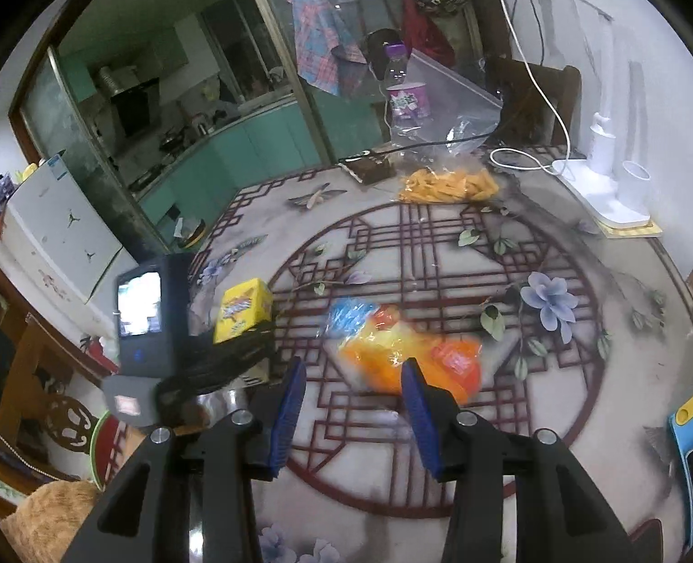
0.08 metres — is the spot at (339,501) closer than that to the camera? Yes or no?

no

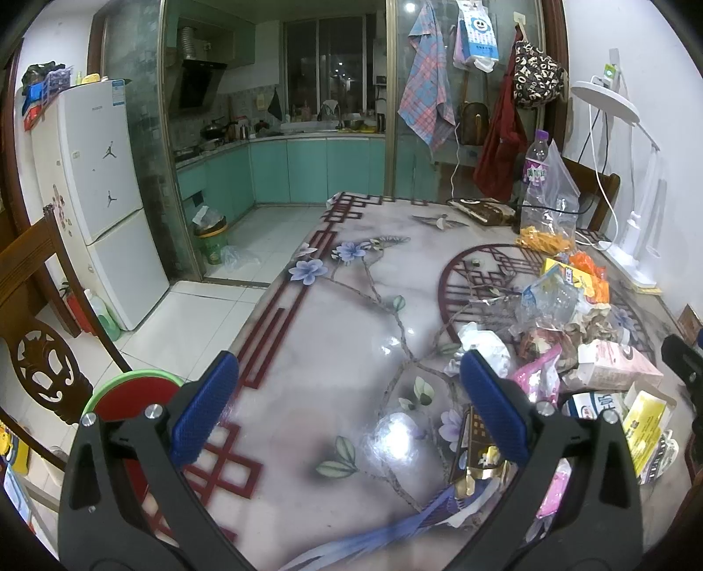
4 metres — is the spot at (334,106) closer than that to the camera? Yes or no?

yes

